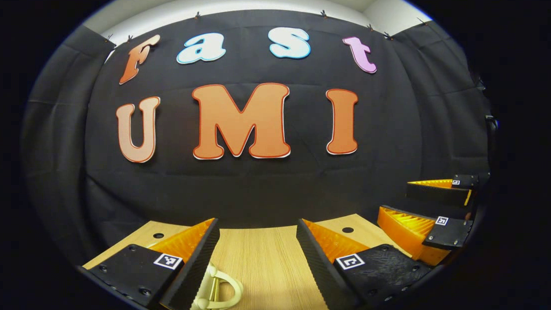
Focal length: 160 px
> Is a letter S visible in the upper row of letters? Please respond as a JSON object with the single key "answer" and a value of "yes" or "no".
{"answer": "yes"}
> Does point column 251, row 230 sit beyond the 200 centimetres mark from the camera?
No
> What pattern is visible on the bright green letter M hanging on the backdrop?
The letter M is not bright green but a plain orange-brown.
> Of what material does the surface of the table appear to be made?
The surface of the table appears to be made of light-coloured wood or a wood-effect laminate.
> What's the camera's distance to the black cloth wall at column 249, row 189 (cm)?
About 64.3 centimetres
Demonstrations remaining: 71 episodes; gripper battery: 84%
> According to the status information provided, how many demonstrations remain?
71 episodes
